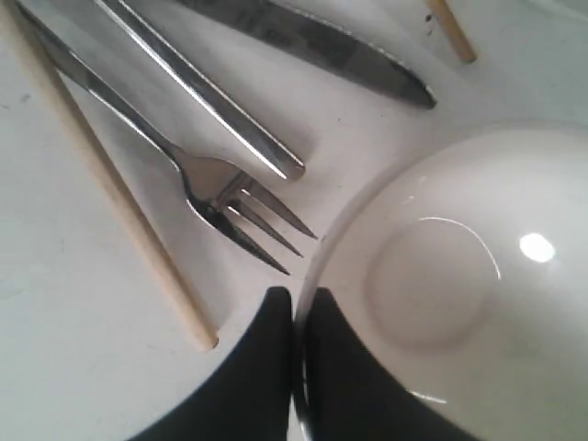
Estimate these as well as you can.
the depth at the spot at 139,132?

15.1 cm

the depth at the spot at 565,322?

14.8 cm

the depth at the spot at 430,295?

16.4 cm

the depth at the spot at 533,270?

15.4 cm

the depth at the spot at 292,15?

16.3 cm

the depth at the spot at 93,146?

14.3 cm

